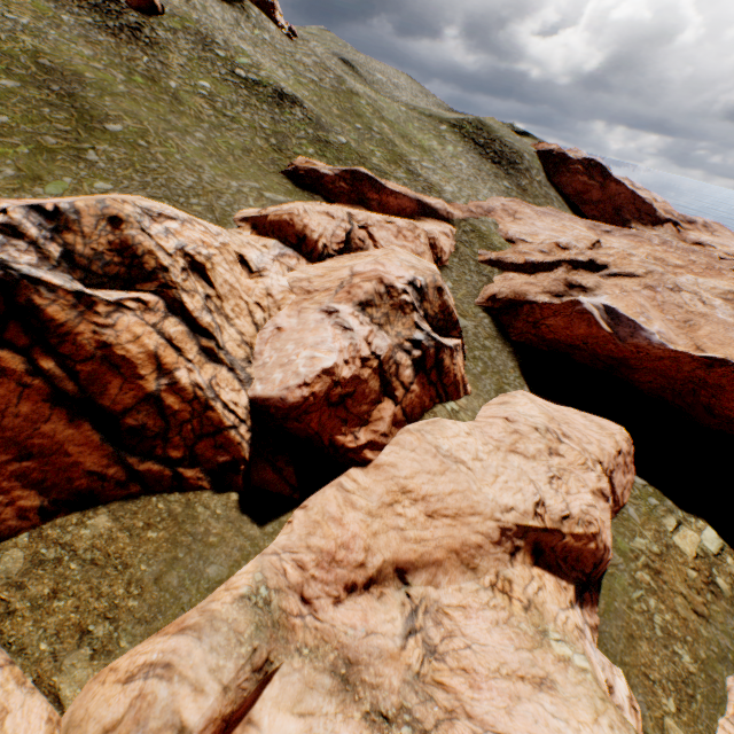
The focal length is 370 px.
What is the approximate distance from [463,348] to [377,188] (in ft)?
64.1

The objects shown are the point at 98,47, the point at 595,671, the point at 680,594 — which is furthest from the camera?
the point at 98,47

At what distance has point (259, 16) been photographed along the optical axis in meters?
50.1

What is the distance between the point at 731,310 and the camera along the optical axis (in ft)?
117

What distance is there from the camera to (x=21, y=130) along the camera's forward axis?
2383 cm

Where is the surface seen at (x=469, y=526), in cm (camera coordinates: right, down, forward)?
(470, 733, 1681)

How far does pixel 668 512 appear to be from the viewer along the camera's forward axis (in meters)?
25.0

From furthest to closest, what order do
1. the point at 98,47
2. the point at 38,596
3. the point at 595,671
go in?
the point at 98,47 → the point at 595,671 → the point at 38,596

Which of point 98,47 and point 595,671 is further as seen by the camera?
point 98,47

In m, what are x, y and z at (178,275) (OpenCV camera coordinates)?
(-8.14, -3.94, 15.84)

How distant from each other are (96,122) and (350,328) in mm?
25998

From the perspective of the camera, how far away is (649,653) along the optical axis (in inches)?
714

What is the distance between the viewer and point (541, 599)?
15.6m

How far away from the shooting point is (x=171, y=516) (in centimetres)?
1434

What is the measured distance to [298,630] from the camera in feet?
44.1

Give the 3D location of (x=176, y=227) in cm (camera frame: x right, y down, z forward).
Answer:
(-884, -645, 1698)

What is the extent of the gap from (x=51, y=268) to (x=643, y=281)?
143 ft

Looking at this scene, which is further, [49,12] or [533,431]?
[49,12]

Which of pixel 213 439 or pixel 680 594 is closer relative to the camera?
pixel 213 439

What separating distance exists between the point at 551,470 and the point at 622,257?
1170 inches

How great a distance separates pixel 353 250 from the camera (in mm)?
29266

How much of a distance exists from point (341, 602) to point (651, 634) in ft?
55.4

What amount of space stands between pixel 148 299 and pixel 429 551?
51.0 feet
